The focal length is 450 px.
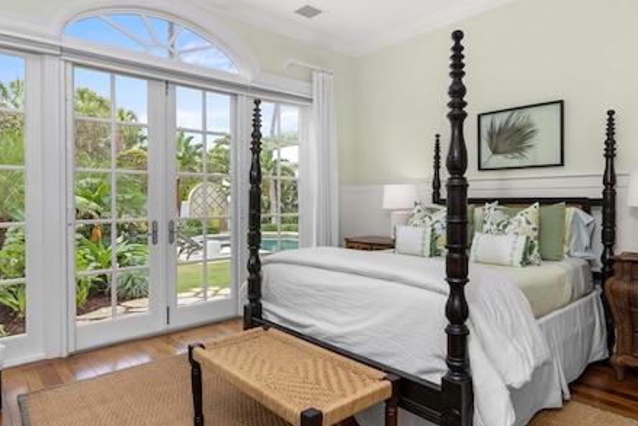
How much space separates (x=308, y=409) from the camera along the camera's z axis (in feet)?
5.27

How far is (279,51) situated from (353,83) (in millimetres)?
1076

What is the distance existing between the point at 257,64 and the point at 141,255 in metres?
2.07

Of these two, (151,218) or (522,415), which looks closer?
(522,415)

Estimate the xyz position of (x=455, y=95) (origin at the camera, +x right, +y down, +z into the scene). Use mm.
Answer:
(554, -476, 1759)

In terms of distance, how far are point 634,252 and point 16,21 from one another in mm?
4514

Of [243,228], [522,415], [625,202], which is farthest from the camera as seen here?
[243,228]

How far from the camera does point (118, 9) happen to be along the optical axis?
361 centimetres

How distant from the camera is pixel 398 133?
186 inches

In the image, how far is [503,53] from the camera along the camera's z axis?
3.78m

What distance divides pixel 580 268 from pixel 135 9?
3933 millimetres

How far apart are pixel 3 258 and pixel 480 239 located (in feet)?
11.0

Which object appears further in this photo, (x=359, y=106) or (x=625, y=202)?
(x=359, y=106)

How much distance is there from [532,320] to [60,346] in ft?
10.6

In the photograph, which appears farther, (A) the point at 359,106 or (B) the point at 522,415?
(A) the point at 359,106

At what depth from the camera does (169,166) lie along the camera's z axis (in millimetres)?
3937

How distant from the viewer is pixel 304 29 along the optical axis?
465 centimetres

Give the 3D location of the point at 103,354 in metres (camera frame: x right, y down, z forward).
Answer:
(-1.61, 1.06, 3.50)

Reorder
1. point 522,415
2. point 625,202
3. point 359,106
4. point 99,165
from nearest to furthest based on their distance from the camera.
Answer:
1. point 522,415
2. point 625,202
3. point 99,165
4. point 359,106

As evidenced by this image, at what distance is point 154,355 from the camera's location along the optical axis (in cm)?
345

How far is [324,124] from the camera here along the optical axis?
4.79m

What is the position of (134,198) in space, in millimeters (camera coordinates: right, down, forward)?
(-1526, -125, 3810)

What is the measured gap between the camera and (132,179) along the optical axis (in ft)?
12.5
